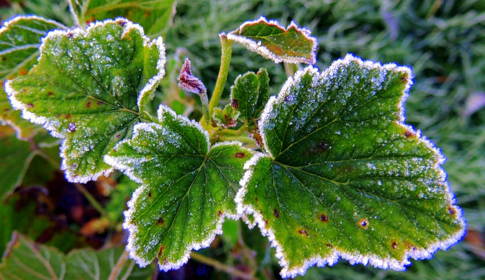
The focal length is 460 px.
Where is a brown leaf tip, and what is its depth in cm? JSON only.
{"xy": [190, 80], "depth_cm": 11.6}
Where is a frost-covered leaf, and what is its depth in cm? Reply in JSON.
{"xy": [348, 173], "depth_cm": 11.8}
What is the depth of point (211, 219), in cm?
11.4
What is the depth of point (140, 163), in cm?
11.0
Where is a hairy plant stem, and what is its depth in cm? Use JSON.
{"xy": [222, 73], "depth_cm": 12.4}
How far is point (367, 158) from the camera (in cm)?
11.8
